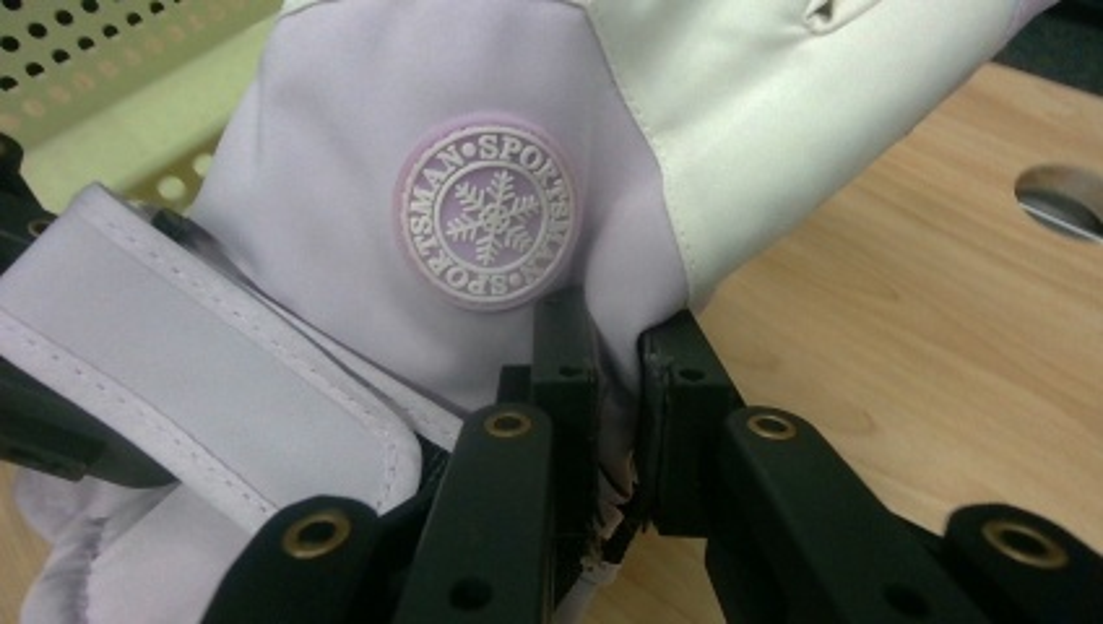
Point to the round snowflake badge, then give the depth in inches. Write 'None' for anything that's not in the picture.
(485, 217), 3.8 inches
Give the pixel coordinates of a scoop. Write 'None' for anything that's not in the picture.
None
